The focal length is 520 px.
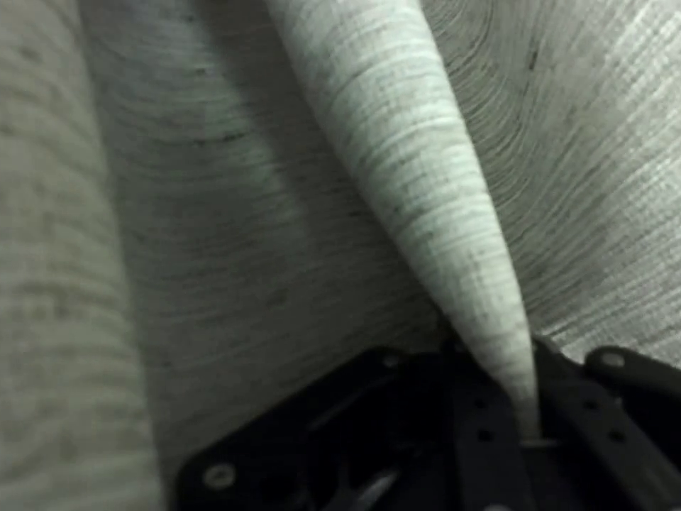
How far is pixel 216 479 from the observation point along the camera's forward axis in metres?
0.09

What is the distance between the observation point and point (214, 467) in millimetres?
89

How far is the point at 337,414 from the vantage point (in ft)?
0.33

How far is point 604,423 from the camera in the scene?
89 millimetres

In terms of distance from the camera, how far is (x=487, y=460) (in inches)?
3.15

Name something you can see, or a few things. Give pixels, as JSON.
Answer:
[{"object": "curtain", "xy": [399, 157]}]

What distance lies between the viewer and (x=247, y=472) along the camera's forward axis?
88 mm
